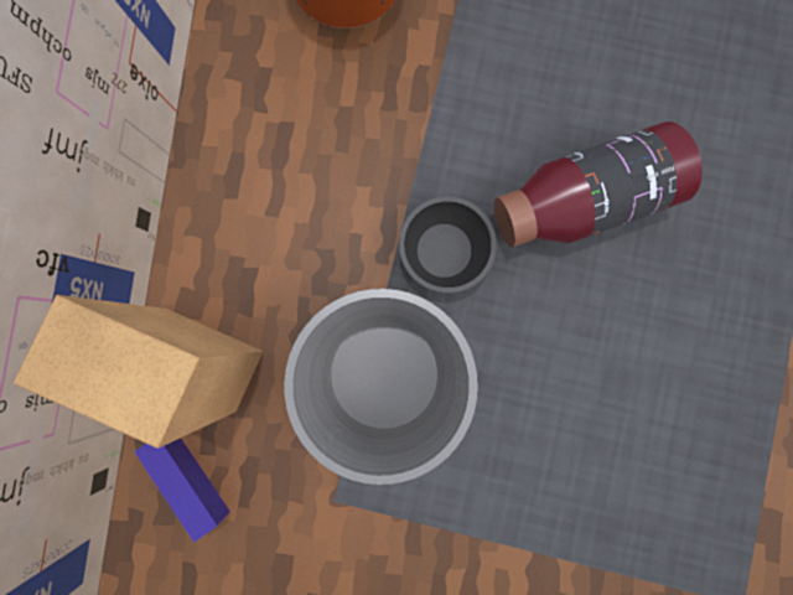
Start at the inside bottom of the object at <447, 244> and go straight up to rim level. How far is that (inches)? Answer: approx. 0.8 in
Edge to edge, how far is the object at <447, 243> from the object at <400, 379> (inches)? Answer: approx. 0.7 in
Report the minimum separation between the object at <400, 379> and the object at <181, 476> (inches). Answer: approx. 3.2 in
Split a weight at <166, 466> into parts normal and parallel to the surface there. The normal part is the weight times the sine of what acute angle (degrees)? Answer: approx. 89°
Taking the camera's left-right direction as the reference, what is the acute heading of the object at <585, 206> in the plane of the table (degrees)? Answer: approx. 20°
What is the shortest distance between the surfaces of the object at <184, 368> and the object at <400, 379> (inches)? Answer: approx. 1.2 in
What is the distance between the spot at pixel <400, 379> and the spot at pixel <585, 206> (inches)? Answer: approx. 5.6 in
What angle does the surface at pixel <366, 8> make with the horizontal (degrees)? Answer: approx. 90°
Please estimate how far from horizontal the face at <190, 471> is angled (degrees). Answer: approx. 89°
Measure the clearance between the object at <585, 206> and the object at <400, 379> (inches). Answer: approx. 2.5 in
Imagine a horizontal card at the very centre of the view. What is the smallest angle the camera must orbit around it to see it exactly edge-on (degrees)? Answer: approx. 85°
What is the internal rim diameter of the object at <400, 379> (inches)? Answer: approx. 3.3 in
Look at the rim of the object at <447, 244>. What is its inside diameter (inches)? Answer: approx. 2.0 in
